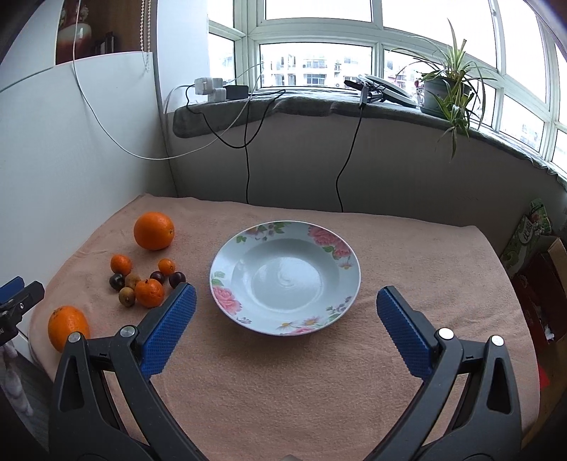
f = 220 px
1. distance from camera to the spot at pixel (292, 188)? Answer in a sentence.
The depth is 539 mm.
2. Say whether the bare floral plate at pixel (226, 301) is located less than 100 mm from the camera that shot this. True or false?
False
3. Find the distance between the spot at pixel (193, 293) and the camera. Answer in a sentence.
That's 102 mm.
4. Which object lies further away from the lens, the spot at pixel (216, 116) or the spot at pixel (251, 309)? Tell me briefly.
the spot at pixel (216, 116)
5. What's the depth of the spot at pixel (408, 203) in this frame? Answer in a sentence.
The camera is 503 mm from the spot at pixel (408, 203).
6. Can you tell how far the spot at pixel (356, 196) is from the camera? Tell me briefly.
Roughly 518 mm.
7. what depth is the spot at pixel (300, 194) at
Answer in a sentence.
Its depth is about 544 mm.
